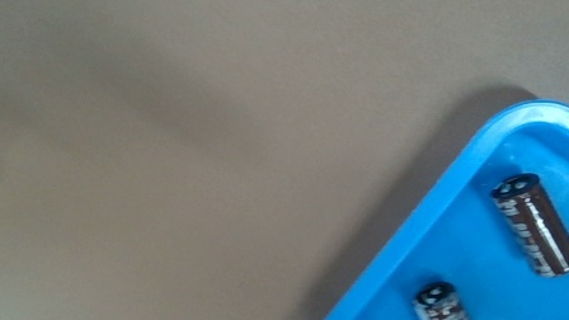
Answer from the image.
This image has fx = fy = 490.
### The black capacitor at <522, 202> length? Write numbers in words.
Seven centimetres.

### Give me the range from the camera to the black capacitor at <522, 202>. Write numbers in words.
Twenty-nine centimetres.

